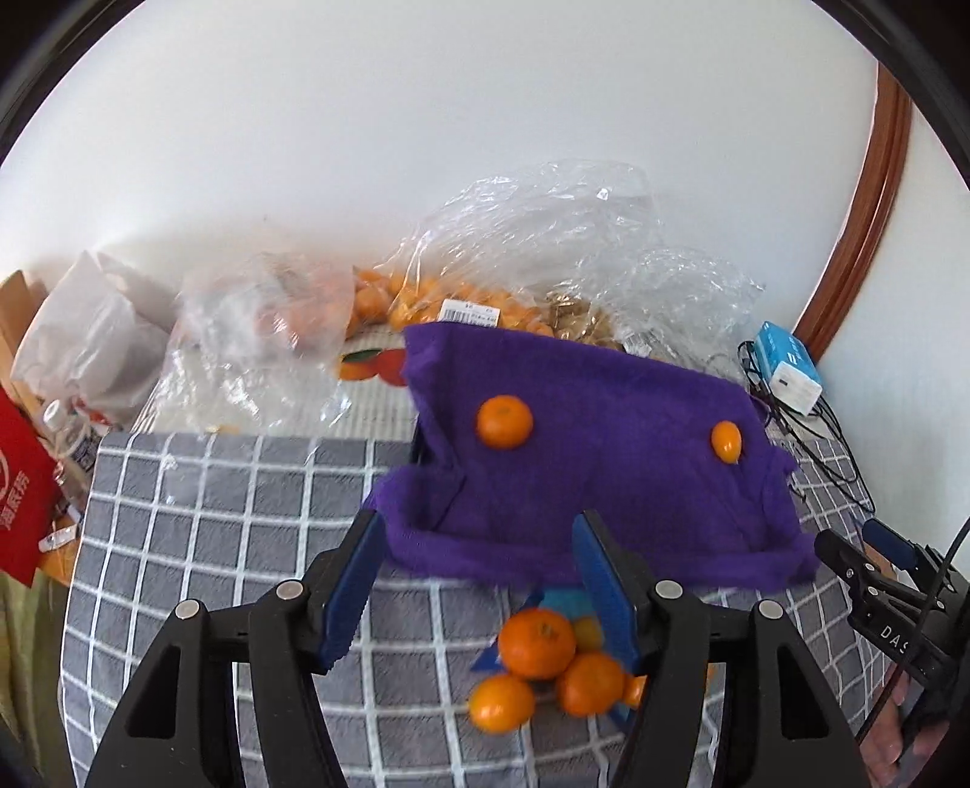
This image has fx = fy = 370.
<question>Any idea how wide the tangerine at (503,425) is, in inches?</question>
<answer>My estimate is 1.6 in.</answer>
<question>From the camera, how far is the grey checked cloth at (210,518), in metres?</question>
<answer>The grey checked cloth at (210,518) sits about 0.201 m away.</answer>
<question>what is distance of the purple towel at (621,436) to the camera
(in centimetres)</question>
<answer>30.5 cm or so.</answer>
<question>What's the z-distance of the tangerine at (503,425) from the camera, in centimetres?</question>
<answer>Maybe 26.1 cm.</answer>
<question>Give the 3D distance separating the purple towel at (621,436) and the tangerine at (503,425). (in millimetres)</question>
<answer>I'd say 115 mm.</answer>
